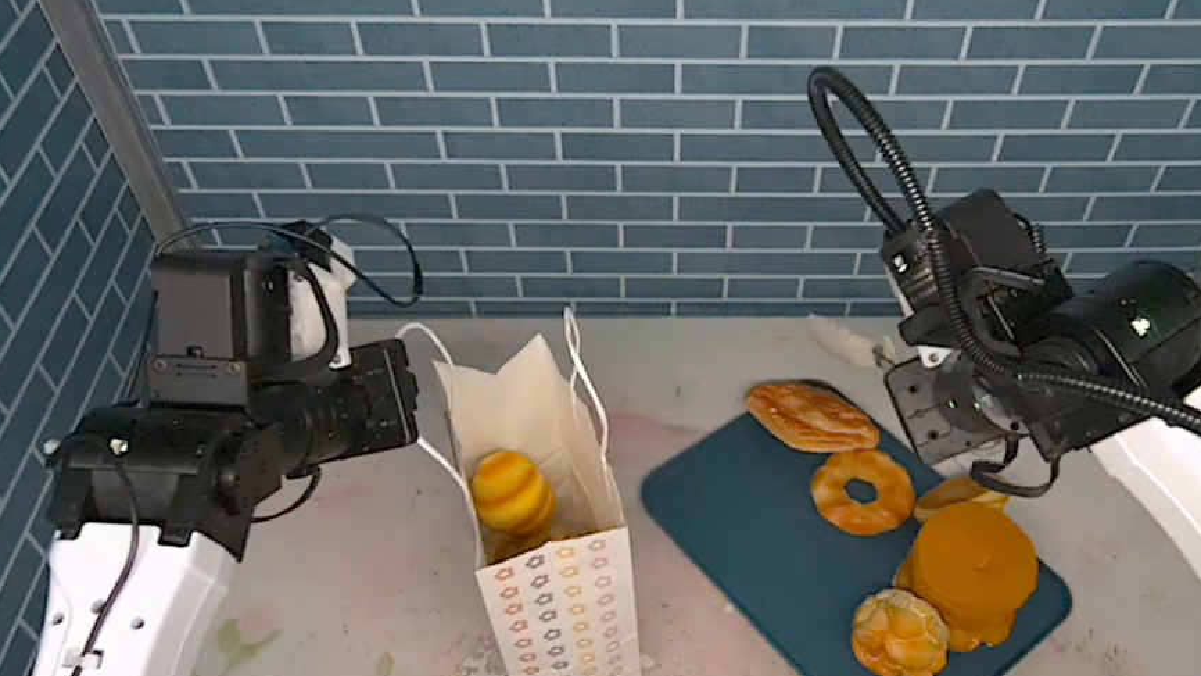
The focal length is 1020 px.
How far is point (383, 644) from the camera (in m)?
0.975
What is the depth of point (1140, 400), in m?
0.430
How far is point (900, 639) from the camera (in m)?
0.897
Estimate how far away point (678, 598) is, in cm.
100.5
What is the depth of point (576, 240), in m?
1.195
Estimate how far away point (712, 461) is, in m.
1.109
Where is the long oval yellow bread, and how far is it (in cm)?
(513, 503), 89.7 cm
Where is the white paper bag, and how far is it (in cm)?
(551, 548), 72.9 cm
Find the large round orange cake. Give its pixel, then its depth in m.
(977, 564), 0.923 m
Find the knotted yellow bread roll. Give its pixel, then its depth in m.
(899, 633), 0.893 m
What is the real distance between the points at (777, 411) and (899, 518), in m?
0.170
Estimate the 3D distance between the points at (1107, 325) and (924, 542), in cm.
50.8
